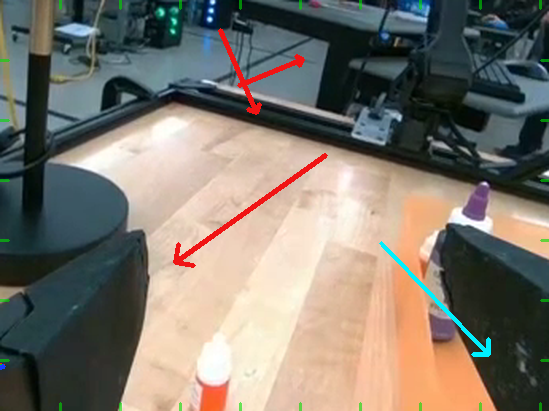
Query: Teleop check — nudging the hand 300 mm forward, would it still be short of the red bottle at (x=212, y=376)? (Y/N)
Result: N
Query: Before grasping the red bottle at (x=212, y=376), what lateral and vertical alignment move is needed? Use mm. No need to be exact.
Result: 27 left, 151 down
